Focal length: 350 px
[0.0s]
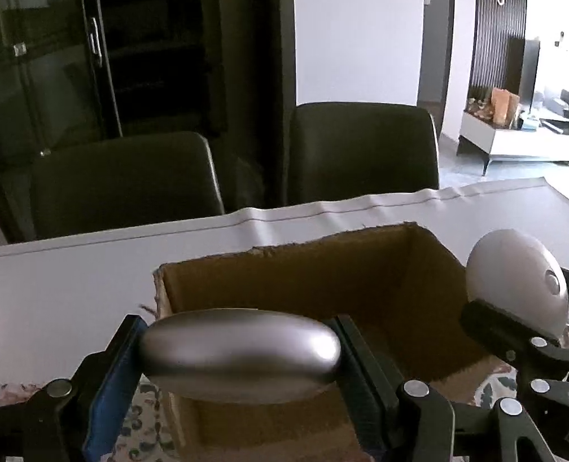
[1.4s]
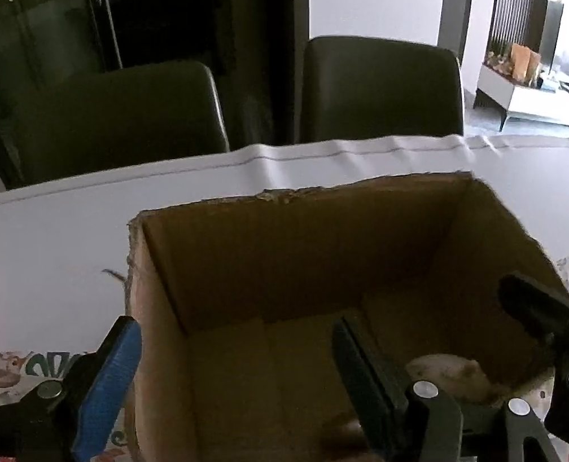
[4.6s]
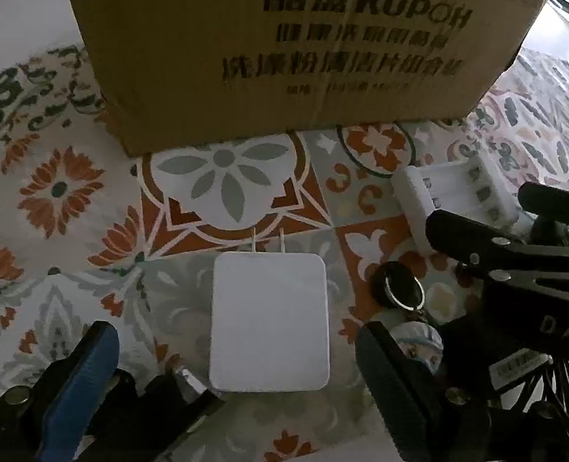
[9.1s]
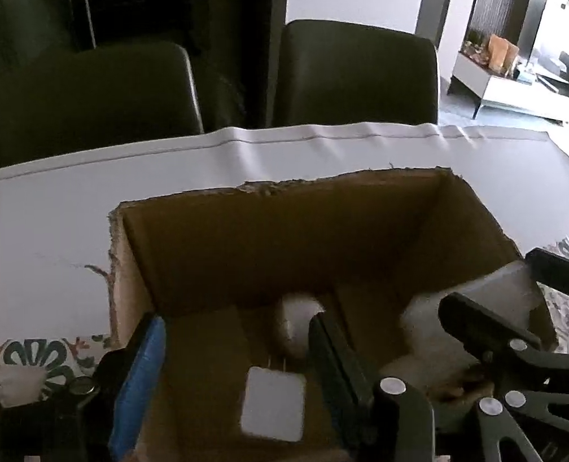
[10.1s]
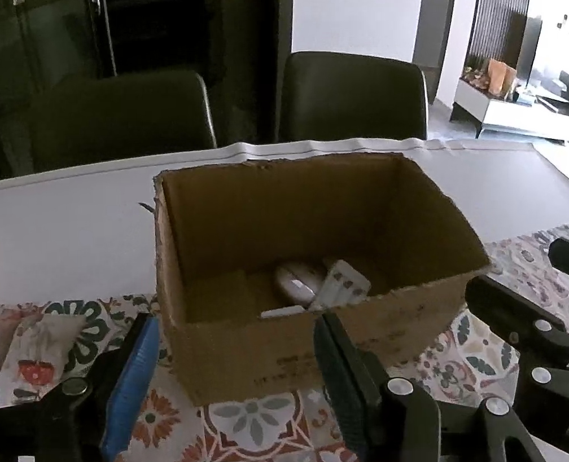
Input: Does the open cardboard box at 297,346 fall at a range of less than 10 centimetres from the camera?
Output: No
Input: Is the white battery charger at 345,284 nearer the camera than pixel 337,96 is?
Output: Yes
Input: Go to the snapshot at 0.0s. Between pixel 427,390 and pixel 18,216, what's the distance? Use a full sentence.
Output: The Euclidean distance from pixel 427,390 to pixel 18,216 measures 186.4 centimetres.
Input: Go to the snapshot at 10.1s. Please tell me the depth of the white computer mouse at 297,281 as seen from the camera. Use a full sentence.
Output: Relative to the camera, the white computer mouse at 297,281 sits at a depth of 34.8 centimetres.
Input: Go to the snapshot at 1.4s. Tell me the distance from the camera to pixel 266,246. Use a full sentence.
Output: The distance between the camera and pixel 266,246 comes out to 21.8 centimetres.
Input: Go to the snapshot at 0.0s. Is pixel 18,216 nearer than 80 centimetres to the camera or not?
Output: No
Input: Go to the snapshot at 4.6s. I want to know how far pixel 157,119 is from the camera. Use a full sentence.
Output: From the lens, pixel 157,119 is about 14.6 centimetres away.
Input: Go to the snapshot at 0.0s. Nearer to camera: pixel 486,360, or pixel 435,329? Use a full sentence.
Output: Between pixel 486,360 and pixel 435,329, the one that comes first in depth is pixel 486,360.
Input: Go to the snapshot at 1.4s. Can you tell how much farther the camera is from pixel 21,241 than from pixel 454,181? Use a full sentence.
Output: Subtracting the depth of pixel 454,181 from that of pixel 21,241 gives 14.2 centimetres.
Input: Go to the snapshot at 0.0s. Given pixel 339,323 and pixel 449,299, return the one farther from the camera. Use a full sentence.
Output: Seen from the camera, of pixel 339,323 and pixel 449,299 the further one is pixel 449,299.
